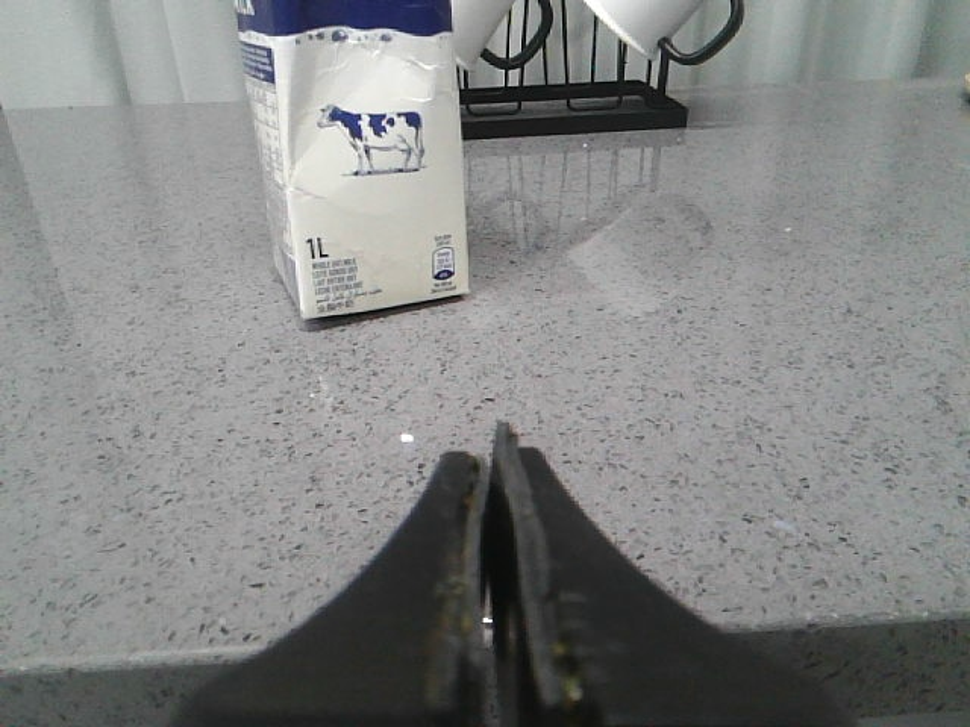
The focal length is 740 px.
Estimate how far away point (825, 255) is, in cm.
36.5
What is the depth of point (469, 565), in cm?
8.2
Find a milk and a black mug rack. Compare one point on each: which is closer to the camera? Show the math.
Milk: at (355, 161), depth ≈ 28.4 cm
Black mug rack: at (576, 103), depth ≈ 67.4 cm
Comparison: 28.4 < 67.4
Answer: milk
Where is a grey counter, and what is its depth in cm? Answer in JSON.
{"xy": [758, 377], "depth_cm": 26.9}
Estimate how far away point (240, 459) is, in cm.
23.5
